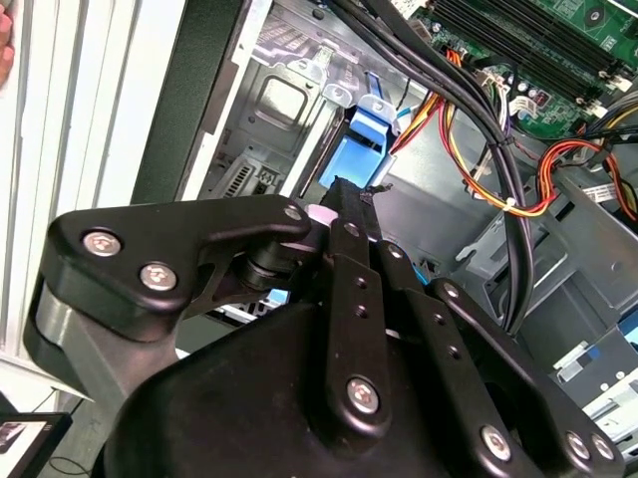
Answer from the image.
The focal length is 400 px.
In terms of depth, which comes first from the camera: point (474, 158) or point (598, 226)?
point (598, 226)

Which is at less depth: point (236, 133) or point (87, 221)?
point (87, 221)

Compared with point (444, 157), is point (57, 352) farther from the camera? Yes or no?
no

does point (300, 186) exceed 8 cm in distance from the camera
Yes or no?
yes

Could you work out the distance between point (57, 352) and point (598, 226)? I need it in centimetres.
28.7 cm

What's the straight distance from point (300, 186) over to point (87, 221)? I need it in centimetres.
12.6 cm

